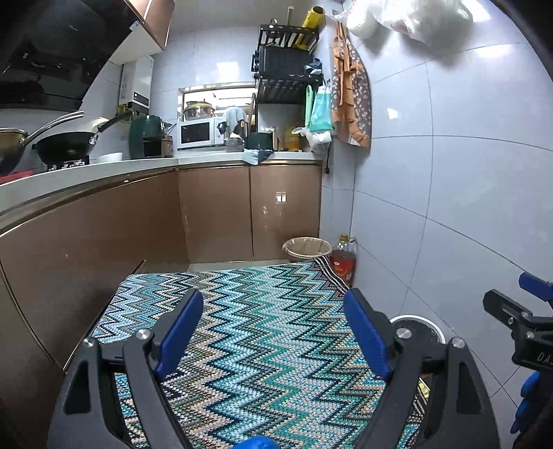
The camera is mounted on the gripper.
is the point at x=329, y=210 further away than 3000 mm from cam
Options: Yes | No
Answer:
No
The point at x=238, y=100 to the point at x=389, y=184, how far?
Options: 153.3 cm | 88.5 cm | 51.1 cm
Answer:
153.3 cm
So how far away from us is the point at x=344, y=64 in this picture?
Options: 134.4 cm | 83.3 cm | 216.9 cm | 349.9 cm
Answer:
83.3 cm
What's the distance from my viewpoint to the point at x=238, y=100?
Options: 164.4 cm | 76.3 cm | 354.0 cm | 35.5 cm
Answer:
164.4 cm
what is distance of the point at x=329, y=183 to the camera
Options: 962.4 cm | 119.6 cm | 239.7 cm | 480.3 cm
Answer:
119.6 cm
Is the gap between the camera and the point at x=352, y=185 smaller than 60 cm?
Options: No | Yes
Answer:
No
